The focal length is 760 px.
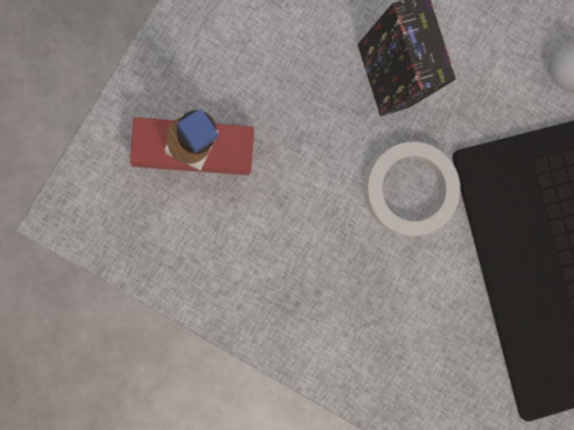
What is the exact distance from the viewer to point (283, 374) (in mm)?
881

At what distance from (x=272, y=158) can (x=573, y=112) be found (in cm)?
37.4

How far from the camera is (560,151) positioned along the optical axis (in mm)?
920

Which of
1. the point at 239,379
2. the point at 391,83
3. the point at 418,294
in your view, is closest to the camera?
the point at 391,83

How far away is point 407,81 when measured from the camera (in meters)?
0.78

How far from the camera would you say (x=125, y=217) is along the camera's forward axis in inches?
34.04

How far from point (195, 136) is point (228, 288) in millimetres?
242

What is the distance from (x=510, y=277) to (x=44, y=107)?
118.9 centimetres

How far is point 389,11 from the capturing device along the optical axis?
0.77 m

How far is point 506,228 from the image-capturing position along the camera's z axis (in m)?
0.91

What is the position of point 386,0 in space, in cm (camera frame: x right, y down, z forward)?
(11.8, -25.5, 91.2)

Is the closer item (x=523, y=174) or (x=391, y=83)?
(x=391, y=83)

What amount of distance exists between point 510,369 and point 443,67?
37.7 centimetres

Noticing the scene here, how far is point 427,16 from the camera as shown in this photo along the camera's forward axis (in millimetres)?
751

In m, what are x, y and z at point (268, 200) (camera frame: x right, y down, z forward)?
(-0.021, -0.017, 0.886)

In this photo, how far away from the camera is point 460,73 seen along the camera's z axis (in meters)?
0.92

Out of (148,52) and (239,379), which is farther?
(239,379)

